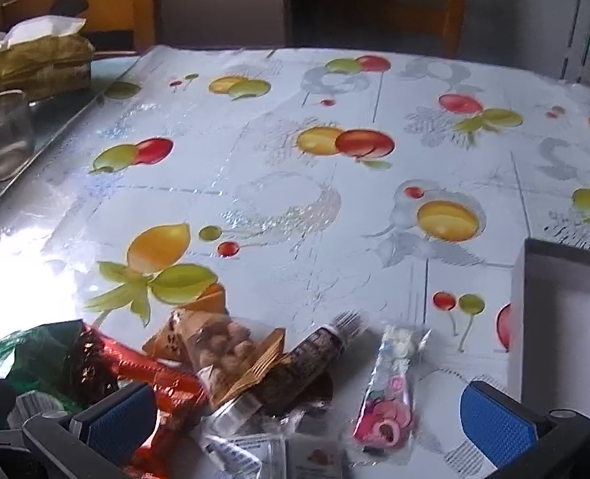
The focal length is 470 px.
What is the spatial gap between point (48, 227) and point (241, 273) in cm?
21.2

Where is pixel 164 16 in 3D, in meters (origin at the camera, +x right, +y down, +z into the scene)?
(-0.372, -0.638, 1.204)

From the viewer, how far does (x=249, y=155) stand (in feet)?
1.592

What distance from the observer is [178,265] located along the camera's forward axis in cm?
37.3

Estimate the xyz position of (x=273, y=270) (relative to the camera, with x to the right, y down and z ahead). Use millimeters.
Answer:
(-17, 24, 364)

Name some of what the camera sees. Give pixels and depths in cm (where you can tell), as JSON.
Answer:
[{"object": "fruit-print tabletop", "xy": [301, 103], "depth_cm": 56.1}, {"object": "orange wrapper", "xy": [161, 408]}]

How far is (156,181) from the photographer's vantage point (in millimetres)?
463

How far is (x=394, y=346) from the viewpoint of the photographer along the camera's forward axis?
0.294 m

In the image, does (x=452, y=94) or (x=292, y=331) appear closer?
(x=292, y=331)

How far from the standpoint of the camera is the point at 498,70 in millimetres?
630

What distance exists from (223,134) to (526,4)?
1.252 m

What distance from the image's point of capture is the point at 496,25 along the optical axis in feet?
4.310

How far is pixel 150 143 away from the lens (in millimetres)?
517

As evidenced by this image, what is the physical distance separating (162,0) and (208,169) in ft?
3.178

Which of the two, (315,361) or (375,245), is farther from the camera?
(375,245)

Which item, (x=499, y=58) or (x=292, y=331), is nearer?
(x=292, y=331)

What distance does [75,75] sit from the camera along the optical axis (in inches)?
24.56

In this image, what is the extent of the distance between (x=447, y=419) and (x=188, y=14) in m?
1.245
